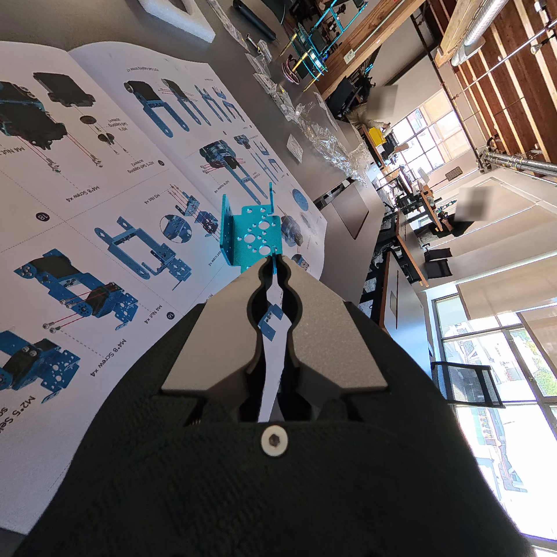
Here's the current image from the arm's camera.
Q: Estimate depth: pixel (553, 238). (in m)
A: 3.976 m.
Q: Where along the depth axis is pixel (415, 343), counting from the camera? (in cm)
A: 184.7 cm.
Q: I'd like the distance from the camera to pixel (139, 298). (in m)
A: 0.145 m.
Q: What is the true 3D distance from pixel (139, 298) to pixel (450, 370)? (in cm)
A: 282.2 cm.
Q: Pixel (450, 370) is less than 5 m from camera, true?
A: Yes.
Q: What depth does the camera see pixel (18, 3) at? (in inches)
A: 6.3 in.
